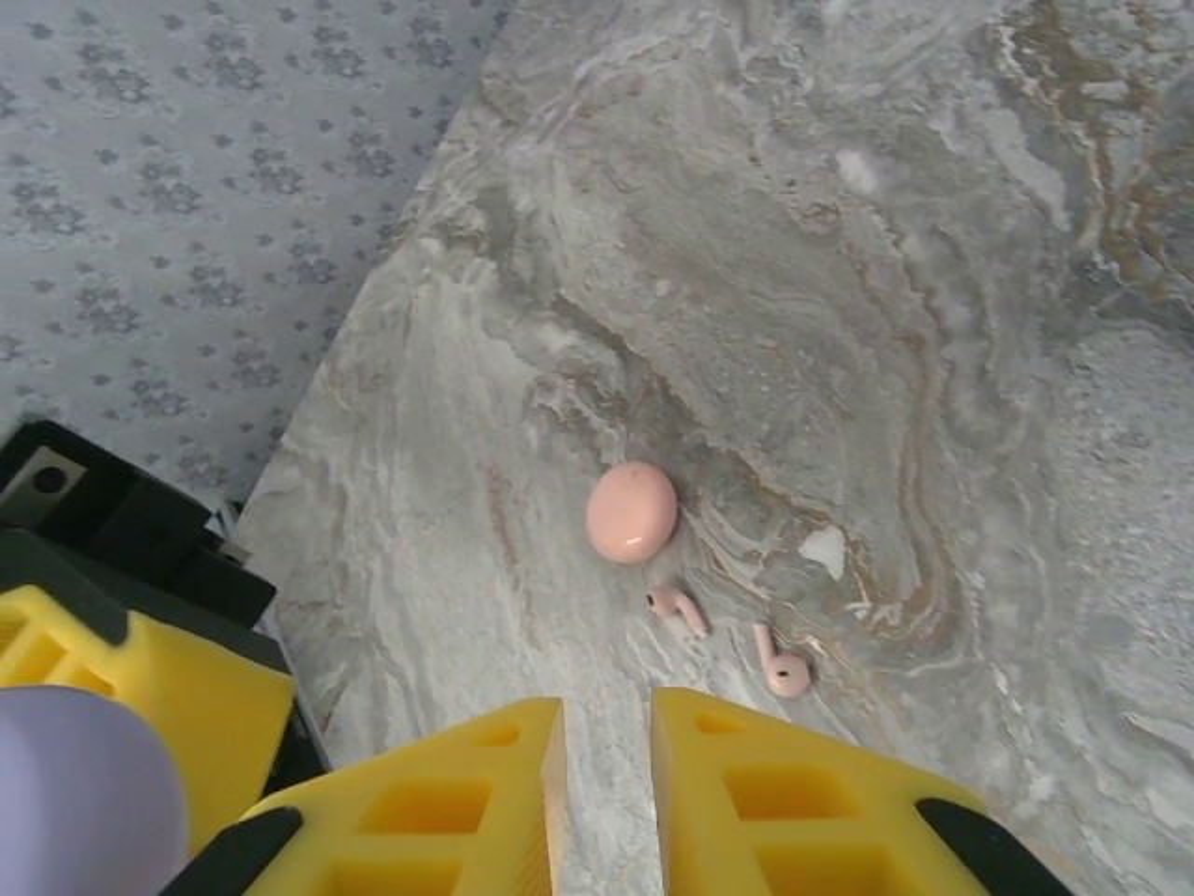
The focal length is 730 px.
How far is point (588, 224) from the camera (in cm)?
46.3
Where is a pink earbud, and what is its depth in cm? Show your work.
Position in the image: (786, 671)
Opposite edges: (758, 646), (803, 690)
Size in pixels = √((803 - 758)² + (690 - 646)²) = 63 px
Real size ≈ 2.4 cm
Depth = focal length · real size / size in pixels = 730 · 2.4 / 63 = 27.8 cm
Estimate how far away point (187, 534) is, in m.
0.161
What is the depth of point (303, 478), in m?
0.624
